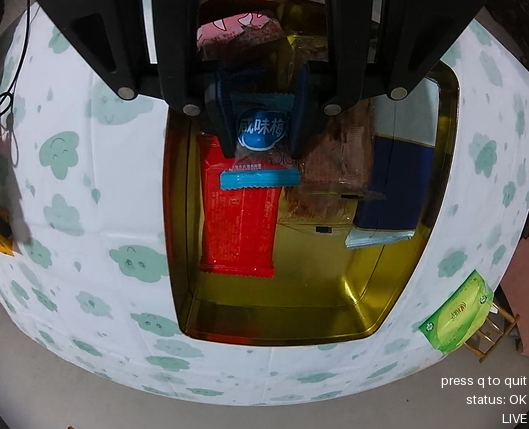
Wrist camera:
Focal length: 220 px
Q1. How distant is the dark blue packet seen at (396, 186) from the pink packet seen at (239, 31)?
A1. 12.7 centimetres.

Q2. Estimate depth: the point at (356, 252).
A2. 19.1 centimetres.

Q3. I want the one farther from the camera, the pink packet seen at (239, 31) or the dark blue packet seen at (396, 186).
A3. The dark blue packet.

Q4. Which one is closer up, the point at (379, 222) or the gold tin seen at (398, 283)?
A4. The point at (379, 222).

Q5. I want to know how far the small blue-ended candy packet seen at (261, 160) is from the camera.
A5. 11.3 centimetres.

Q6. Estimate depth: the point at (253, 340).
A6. 16.3 centimetres.

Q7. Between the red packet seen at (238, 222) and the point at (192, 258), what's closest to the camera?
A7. The red packet seen at (238, 222).

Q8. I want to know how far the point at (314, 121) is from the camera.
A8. 8.4 centimetres.

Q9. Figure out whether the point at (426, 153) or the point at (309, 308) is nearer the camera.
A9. The point at (426, 153).

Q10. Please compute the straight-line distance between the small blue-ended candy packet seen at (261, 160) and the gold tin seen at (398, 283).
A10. 14.7 centimetres.

